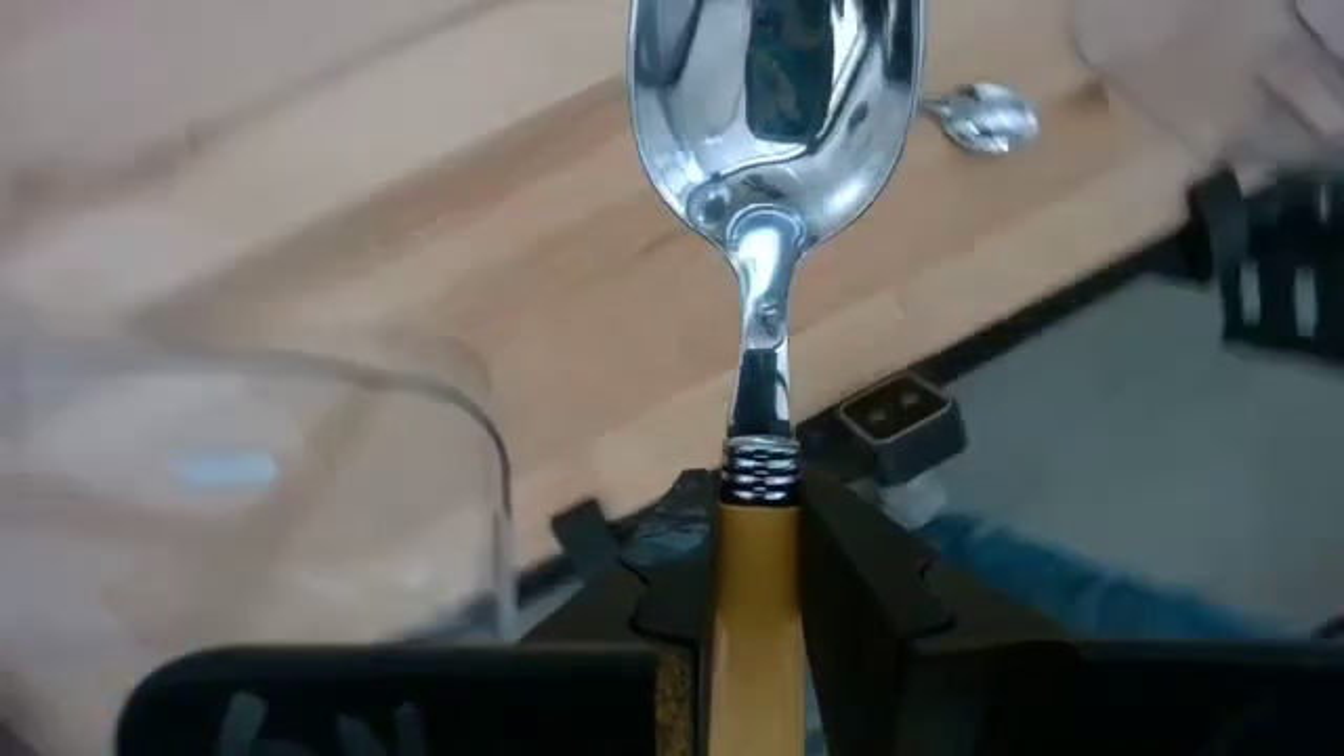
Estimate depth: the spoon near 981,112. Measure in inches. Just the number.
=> 12
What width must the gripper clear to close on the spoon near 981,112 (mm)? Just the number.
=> 40
